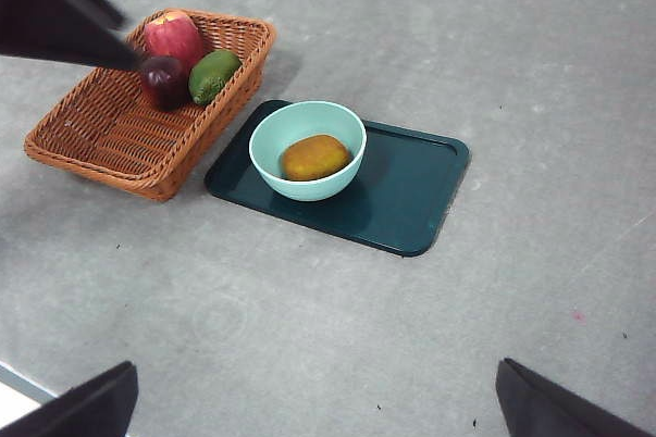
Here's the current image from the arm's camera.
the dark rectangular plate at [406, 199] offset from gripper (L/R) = right by 0.094m
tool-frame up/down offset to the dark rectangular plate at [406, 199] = down by 0.056m
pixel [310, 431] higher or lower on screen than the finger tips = lower
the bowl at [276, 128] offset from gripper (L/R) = left by 0.043m
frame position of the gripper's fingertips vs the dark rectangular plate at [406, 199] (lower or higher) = lower
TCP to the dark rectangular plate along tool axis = 0.395m
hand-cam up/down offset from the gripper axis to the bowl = up by 0.011m
